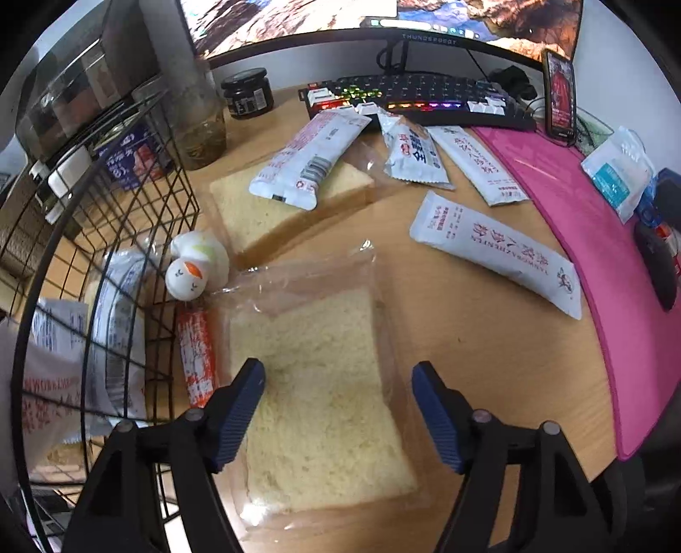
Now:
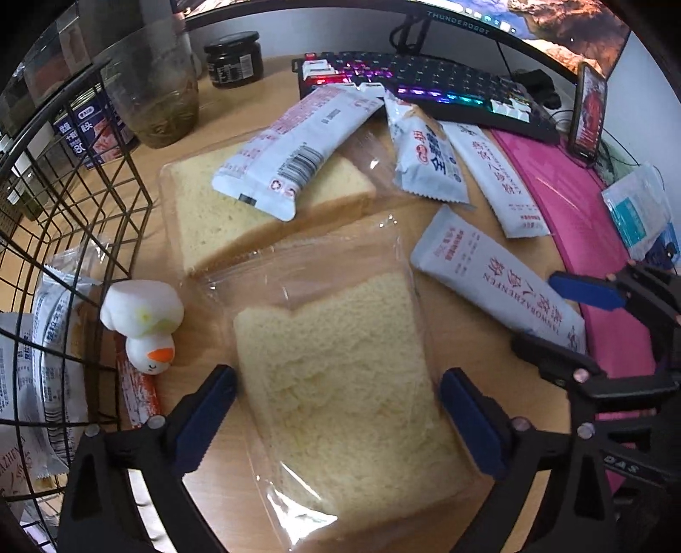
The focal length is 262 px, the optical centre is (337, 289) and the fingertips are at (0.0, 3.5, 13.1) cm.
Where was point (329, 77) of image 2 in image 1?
[331, 102]
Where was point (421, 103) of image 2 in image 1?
[408, 113]
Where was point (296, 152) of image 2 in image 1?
[311, 161]
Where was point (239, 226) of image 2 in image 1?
[275, 219]
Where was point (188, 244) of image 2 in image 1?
[235, 236]
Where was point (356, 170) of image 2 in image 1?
[357, 170]
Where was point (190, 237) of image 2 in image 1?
[236, 230]
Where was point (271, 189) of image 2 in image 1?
[297, 187]
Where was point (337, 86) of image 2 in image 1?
[333, 110]
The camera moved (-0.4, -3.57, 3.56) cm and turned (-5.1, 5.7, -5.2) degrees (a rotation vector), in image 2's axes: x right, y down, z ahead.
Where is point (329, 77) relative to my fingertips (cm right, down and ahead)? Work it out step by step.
Match in image 1: (331, 102)
Lens distortion: too large to triangulate
Depth ≈ 18.1 cm
Right of the camera ≈ -0.7 cm
Down from the camera ≈ -19.4 cm
From the fingertips = (right, down, depth) - fingertips = (-0.7, -19.4, 18.1) - (0.0, 3.5, 13.1) = (-0.7, -22.9, 5.0) cm
Between the fingers? no
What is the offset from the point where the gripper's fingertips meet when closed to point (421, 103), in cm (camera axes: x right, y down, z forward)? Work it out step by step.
Match in image 1: (408, 113)
Lens distortion: too large to triangulate
Depth ≈ 18.2 cm
Right of the camera ≈ 7.5 cm
Down from the camera ≈ -16.7 cm
From the fingertips = (right, down, depth) - fingertips = (7.5, -16.7, 18.2) - (0.0, 3.5, 13.1) = (7.5, -20.2, 5.1) cm
Between the fingers? no
